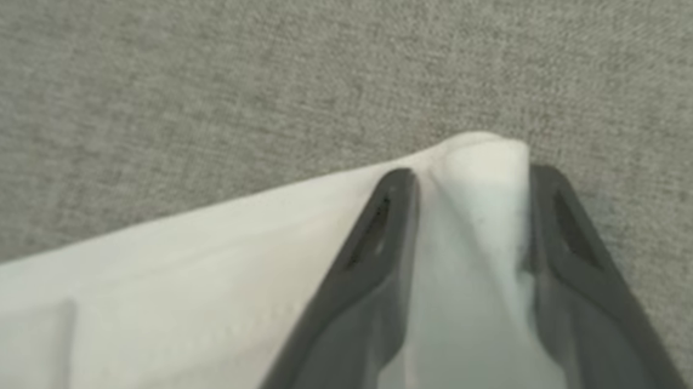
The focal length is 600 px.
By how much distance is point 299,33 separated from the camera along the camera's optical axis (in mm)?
106

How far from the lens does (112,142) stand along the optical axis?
4.12 inches

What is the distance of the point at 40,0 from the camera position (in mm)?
110

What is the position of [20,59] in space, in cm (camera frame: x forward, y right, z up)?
(10.8, -5.4, 2.3)

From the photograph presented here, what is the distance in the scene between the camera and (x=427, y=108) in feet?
0.334

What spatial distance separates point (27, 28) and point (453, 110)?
0.074 meters

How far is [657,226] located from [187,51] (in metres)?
0.086

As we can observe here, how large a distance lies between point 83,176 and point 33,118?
1.3cm

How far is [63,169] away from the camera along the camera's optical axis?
4.12 inches

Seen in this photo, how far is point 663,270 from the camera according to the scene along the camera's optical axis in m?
0.095

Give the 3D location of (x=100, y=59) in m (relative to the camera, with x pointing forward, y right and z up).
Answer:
(0.107, -0.041, 0.023)

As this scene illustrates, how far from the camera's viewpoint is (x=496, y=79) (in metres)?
0.102

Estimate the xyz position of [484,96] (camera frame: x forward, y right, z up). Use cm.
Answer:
(10.1, 2.4, 1.7)

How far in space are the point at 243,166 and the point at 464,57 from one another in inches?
1.65

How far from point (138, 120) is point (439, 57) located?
0.169 ft

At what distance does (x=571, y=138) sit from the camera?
0.099 meters

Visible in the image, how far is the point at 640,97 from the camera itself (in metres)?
0.100

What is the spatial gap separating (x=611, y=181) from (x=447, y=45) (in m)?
0.037
